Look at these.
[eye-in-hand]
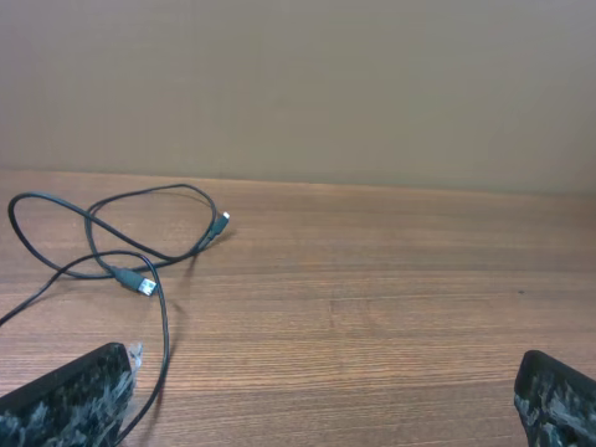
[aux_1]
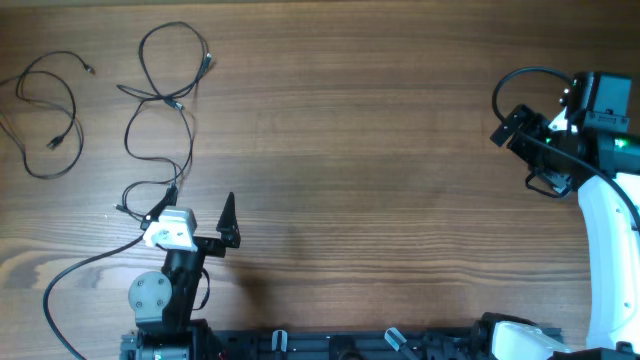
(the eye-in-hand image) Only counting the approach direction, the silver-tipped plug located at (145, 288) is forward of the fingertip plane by 235mm.
